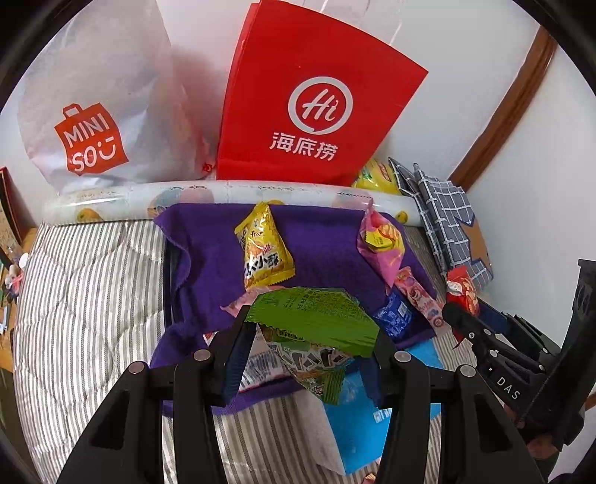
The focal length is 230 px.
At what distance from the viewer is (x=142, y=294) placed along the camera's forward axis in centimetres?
19.4

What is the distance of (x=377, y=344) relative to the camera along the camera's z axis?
3.17 inches

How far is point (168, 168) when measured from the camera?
0.763ft

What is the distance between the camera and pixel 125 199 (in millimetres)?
202

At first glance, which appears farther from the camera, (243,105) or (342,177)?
(342,177)

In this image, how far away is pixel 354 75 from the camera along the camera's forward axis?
20.9cm

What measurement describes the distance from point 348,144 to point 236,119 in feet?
0.526

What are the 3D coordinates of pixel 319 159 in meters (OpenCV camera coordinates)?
(0.025, -0.137, 0.315)

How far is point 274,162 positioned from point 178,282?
0.205 meters

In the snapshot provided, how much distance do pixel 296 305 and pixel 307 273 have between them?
0.619 feet

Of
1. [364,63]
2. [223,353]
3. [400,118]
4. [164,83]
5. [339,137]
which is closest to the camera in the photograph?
[223,353]

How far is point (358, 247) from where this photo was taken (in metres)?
0.323

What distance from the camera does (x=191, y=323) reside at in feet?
0.592

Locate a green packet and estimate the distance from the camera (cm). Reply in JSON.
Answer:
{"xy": [313, 324], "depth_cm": 8.3}

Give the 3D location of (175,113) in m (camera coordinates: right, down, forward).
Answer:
(-0.146, -0.161, 0.197)

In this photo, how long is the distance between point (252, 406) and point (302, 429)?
0.054 m

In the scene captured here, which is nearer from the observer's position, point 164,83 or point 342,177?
point 164,83

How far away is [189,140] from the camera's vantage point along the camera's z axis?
0.808 ft
